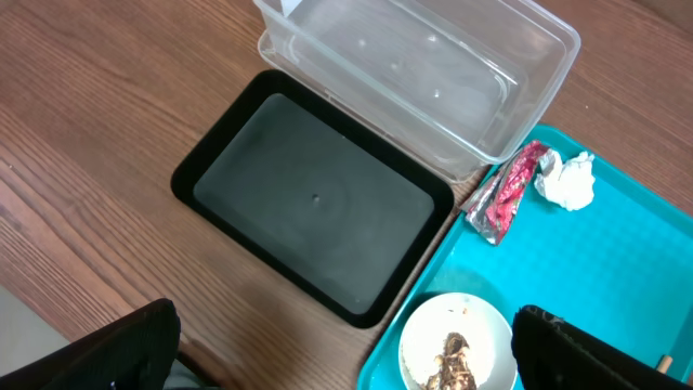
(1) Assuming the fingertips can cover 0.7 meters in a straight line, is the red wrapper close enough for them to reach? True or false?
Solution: true
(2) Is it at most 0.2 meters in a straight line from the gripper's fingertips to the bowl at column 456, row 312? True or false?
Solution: false
